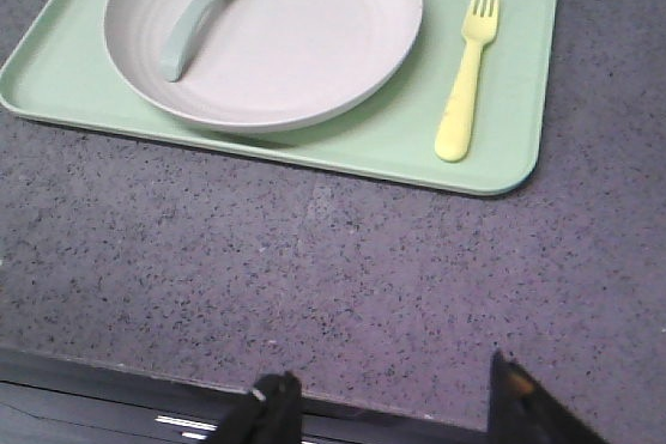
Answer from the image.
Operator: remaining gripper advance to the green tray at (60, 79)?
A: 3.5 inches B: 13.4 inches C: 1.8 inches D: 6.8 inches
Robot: B
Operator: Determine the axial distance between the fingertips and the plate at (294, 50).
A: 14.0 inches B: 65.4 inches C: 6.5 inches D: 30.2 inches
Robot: A
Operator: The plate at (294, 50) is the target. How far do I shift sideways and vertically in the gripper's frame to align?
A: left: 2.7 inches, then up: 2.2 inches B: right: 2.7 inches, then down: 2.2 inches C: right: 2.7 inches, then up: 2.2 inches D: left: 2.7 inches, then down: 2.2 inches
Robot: A
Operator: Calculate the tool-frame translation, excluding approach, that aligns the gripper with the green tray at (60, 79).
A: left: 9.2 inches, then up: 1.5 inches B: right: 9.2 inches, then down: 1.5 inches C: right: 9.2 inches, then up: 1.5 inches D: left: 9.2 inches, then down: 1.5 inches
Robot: A
